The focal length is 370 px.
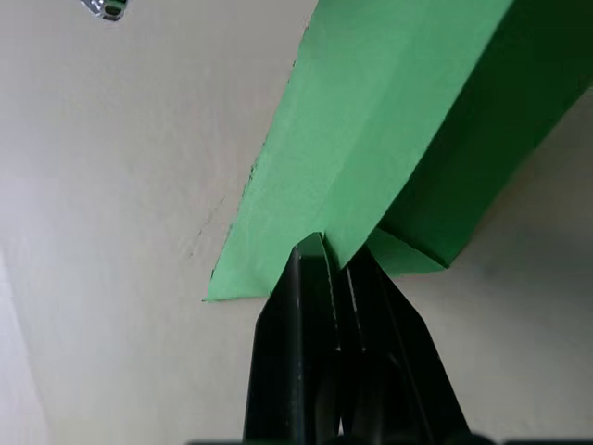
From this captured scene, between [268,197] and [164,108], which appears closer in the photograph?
[268,197]

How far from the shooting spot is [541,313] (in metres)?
0.092

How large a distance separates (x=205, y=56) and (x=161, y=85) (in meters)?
0.032

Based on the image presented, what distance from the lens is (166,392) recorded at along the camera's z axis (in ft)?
0.496

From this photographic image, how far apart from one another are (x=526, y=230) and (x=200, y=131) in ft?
0.451

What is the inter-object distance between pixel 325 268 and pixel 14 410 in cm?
23.8

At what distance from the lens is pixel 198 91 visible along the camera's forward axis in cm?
17.7

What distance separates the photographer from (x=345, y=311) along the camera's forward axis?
0.219 ft

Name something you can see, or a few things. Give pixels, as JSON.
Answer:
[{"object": "paper", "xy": [371, 120]}]

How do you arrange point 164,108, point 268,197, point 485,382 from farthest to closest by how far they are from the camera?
point 164,108, point 268,197, point 485,382

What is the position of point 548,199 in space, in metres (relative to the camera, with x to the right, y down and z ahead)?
(0.067, -0.006, 0.096)

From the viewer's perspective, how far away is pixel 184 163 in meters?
0.172

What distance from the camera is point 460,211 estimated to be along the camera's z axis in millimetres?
103

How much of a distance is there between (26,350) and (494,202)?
257 mm

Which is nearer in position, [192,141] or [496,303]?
[496,303]

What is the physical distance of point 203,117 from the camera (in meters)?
0.172

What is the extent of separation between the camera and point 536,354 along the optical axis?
9.1cm

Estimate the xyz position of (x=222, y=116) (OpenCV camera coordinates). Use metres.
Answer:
(-0.034, -0.048, 0.165)
